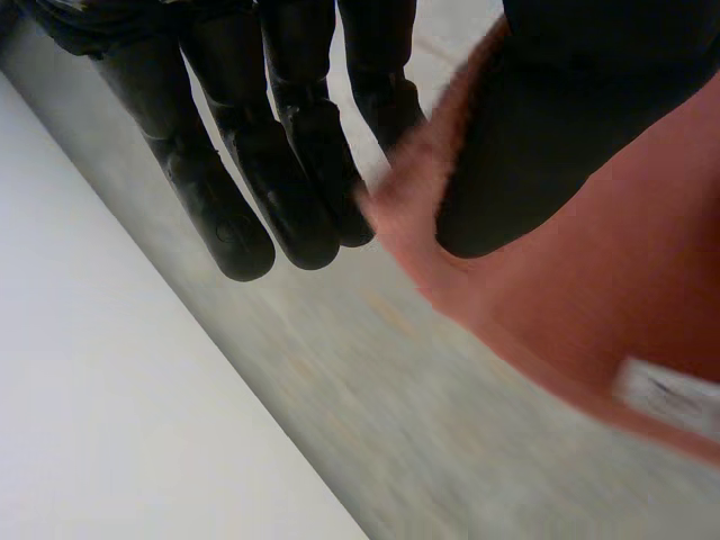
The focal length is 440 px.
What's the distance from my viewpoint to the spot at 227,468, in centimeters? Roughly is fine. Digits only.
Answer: 53
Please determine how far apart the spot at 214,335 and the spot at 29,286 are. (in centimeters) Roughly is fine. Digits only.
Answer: 24
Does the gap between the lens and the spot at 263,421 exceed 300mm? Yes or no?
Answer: Yes
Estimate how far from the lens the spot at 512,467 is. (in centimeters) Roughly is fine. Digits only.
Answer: 51
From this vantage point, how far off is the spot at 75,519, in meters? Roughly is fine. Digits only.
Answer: 0.41
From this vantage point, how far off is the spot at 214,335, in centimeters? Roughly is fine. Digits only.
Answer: 67
